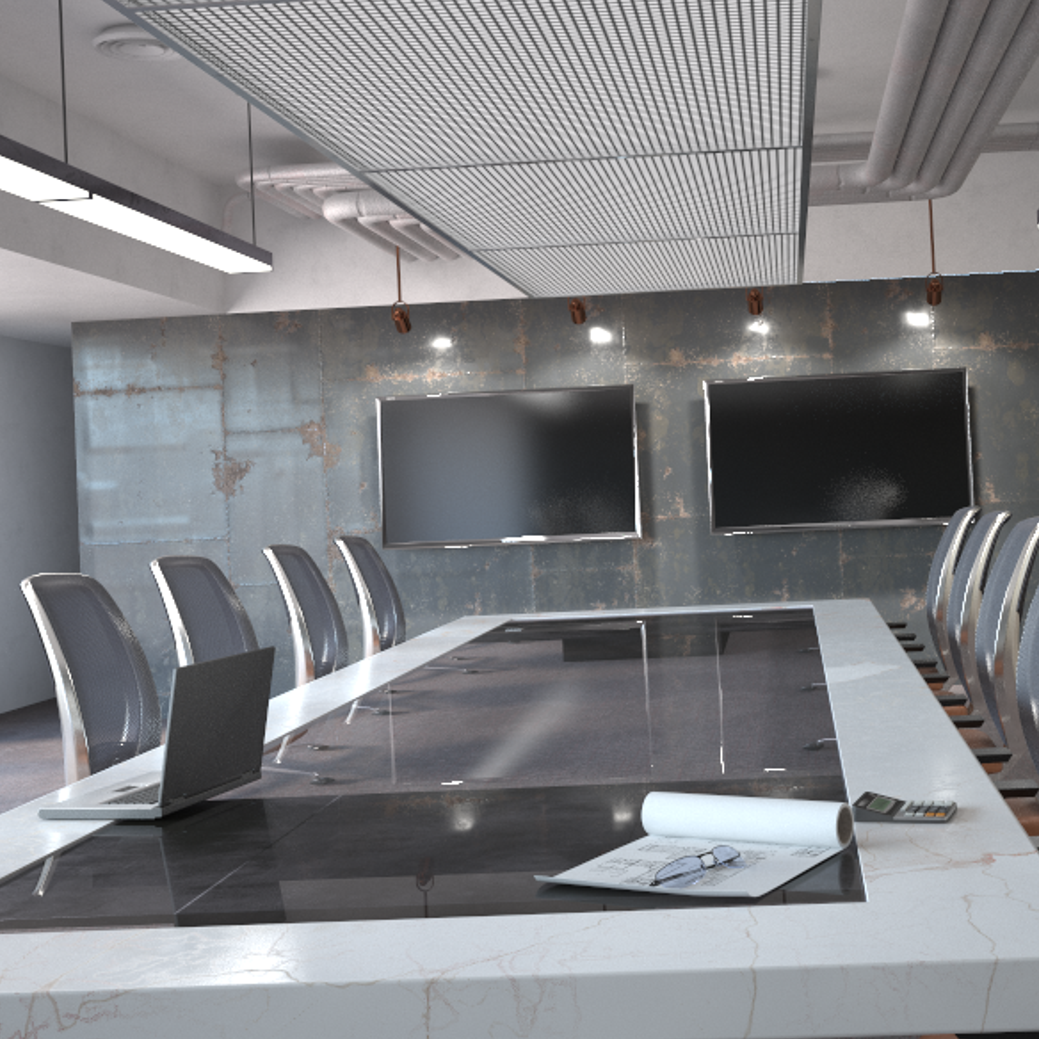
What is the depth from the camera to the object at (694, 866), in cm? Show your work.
Edges: (651, 885), (736, 848)
Real size across the line of sight ≈ 13.5 cm
Apparent size = √((736 - 651)² + (885 - 848)²) = 93 px
Focal length ≈ 1580 px
Depth = focal length × real size / apparent size = 1580 × 13.5 / 93 = 229.4 cm
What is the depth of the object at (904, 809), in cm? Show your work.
Edges: (853, 805), (955, 813)
Real size across the line of sight ≈ 17.2 cm
Apparent size = √((955 - 853)² + (813 - 805)²) = 102 px
Depth = focal length × real size / apparent size = 1580 × 17.2 / 102 = 266.4 cm
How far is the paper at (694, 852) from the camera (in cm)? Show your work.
Edges: (538, 876), (852, 816)
Real size across the line of sight ≈ 48.6 cm
Apparent size = √((852 - 538)² + (876 - 816)²) = 320 px
Depth = focal length × real size / apparent size = 1580 × 48.6 / 320 = 240.0 cm
